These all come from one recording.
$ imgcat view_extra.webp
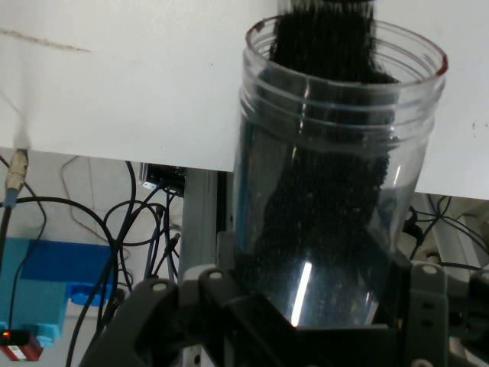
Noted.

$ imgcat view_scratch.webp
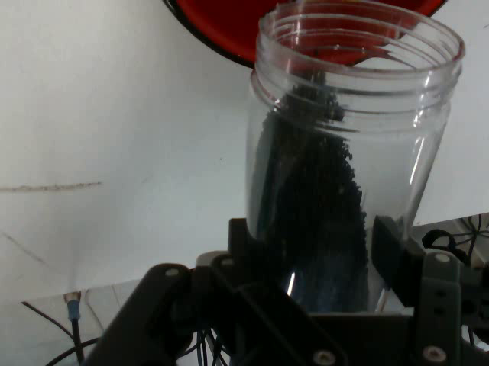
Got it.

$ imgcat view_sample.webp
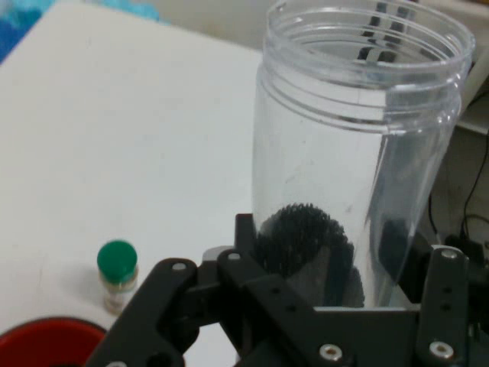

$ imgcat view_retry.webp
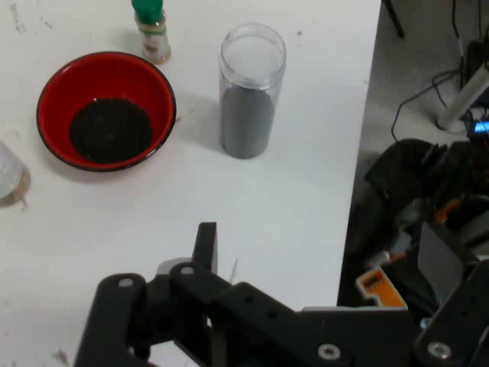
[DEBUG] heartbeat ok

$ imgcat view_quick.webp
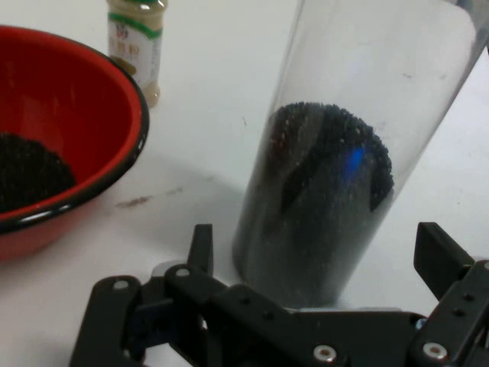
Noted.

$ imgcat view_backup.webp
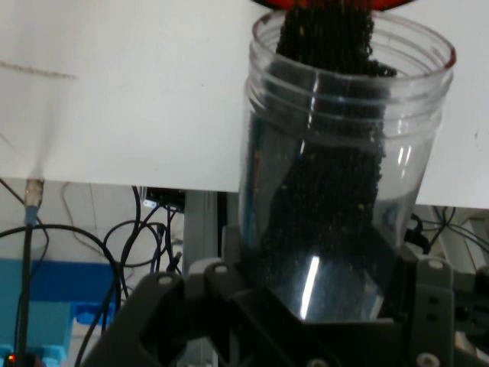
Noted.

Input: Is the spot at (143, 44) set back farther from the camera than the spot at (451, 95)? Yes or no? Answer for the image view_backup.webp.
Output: no
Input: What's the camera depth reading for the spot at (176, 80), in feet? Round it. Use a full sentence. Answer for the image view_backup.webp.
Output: The distance between the lens and the spot at (176, 80) is 1ft.
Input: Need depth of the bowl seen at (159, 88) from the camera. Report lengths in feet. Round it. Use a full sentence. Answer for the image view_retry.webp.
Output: Looking through the camera, the bowl seen at (159, 88) is about 2ft away.
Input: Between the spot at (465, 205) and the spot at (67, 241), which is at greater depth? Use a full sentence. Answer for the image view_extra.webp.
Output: Of the spot at (465, 205) and the spot at (67, 241), the one farther from the camera is the spot at (67, 241).
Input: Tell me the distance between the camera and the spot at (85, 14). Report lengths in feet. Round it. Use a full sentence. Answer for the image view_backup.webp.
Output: From the look of it, the spot at (85, 14) is 1ft from the camera.
